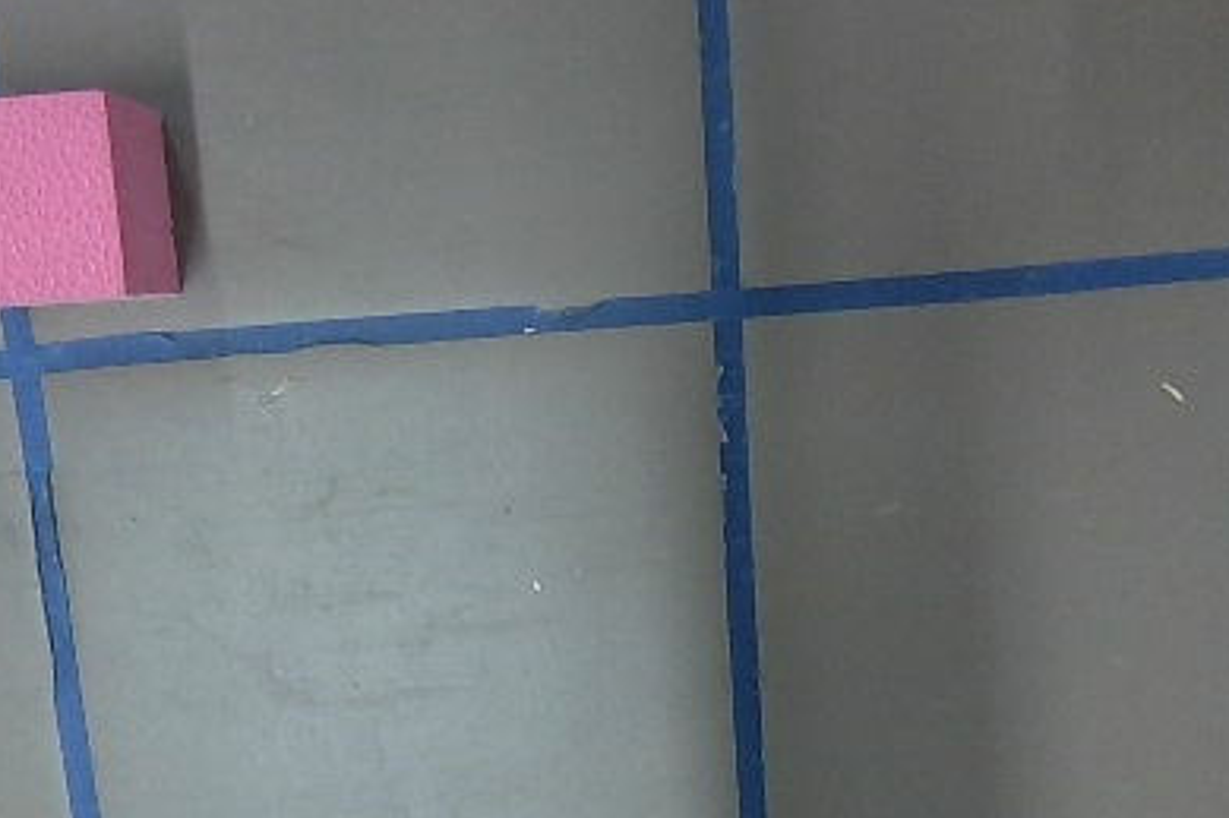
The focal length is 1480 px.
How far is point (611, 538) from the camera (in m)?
0.512
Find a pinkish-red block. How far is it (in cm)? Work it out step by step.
Pixel: (39, 187)
Edges: (34, 94), (50, 305)
Size in the image = √((50 − 34)² + (305 − 94)²) = 212 px
True size ≈ 6.1 cm
Depth = focal length × true size / size in the image = 1480 × 6.1 / 212 = 42.6 cm
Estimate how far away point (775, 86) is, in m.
0.481
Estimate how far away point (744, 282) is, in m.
0.494
